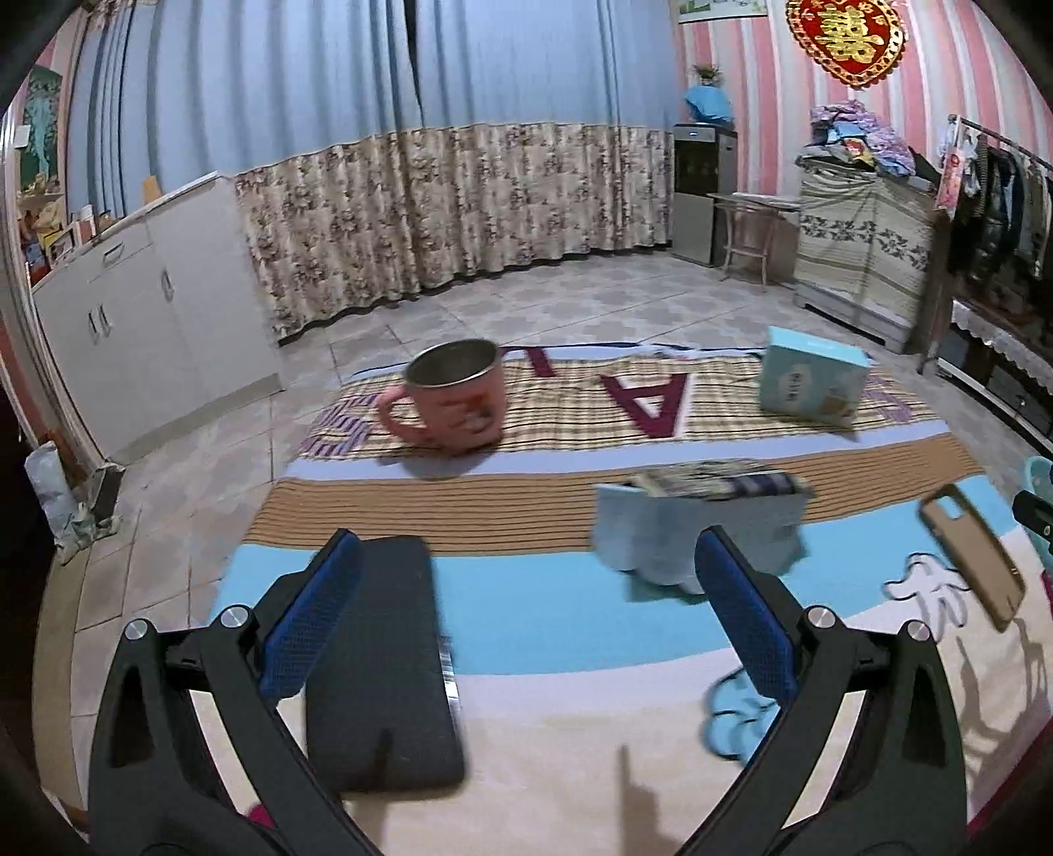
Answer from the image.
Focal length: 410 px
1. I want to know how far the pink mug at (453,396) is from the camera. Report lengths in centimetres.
Roughly 28.3 cm
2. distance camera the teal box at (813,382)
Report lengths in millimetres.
Roughly 308 mm
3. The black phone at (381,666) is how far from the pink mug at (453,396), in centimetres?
Roughly 18.3 cm
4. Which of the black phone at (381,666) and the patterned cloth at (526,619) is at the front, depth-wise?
The black phone
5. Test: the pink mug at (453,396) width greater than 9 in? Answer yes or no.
No
